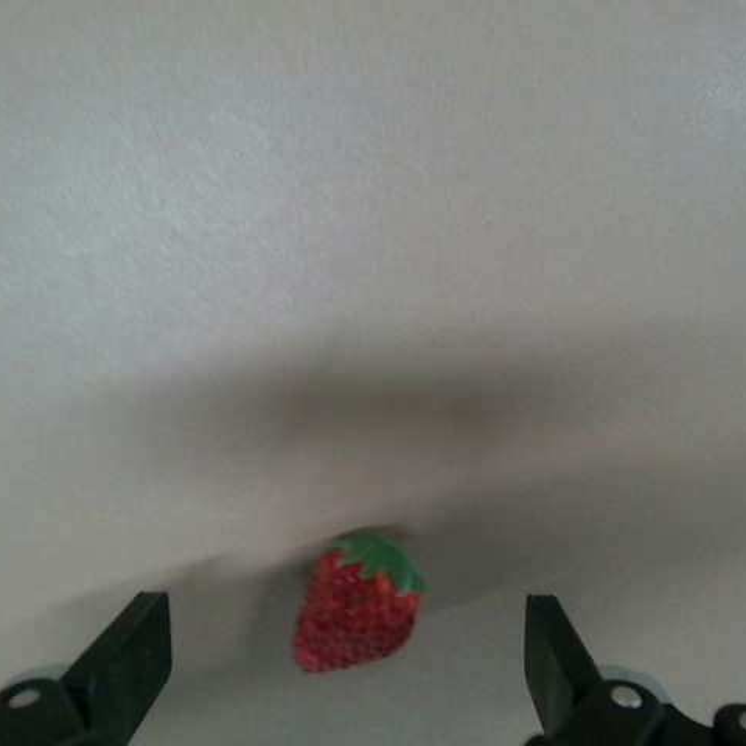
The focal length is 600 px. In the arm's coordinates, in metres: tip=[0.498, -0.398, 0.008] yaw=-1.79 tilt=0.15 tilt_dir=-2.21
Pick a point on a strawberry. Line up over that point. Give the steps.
Strawberry: pixel (362, 594)
Spot straight below the gripper: (349, 607)
Gap right in the image ≈ 0.003 m
Gap up in the image ≈ 0.008 m
Image right, in the arm's axes = (cos(yaw), sin(yaw)) = (cos(-1.79), sin(-1.79)) = (-0.217, -0.976)
Image up, in the arm's axes = (-sin(yaw), cos(yaw)) = (0.976, -0.217)
Move = gap right × image right + gap up × image up = 0.003 × (-0.217, -0.976) + 0.008 × (0.976, -0.217) = (0.007, -0.005) m
Target = tip + move = (0.498, -0.398) + (0.007, -0.005) = (0.505, -0.403) m
Distance to move = √(0.007² + (-0.005)²) = 0.009 m
Lined up before the move (within 0.02 m)? 0.009 < 0.02, so yes
